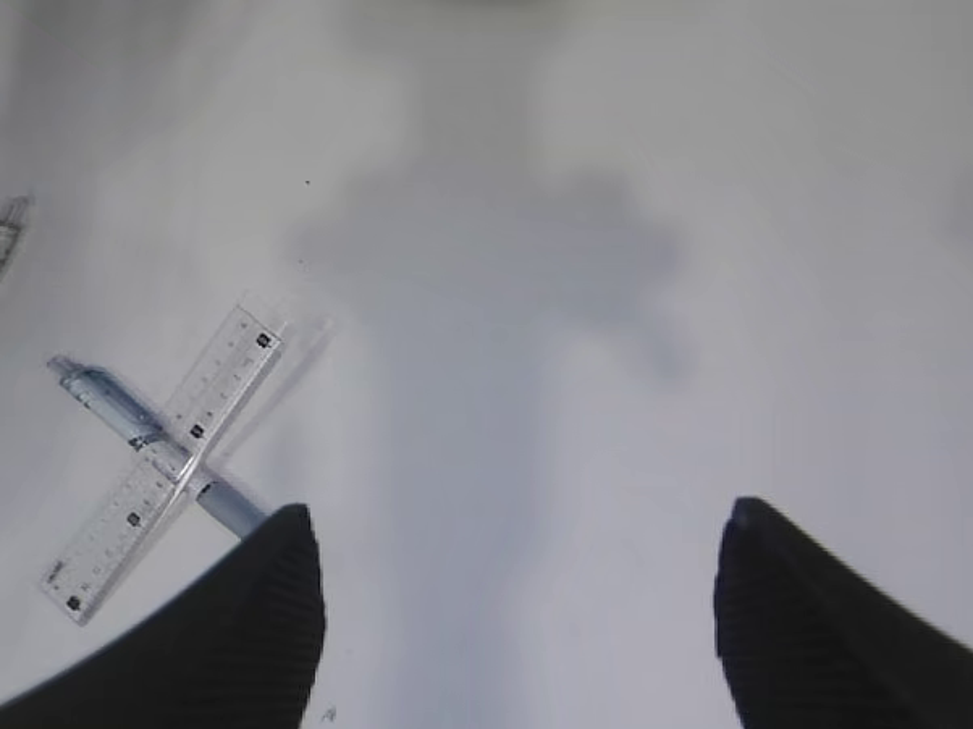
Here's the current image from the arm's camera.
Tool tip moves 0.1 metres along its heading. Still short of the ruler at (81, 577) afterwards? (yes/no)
Yes

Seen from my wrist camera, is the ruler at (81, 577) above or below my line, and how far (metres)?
0.163 metres down

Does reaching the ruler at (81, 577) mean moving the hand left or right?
Left

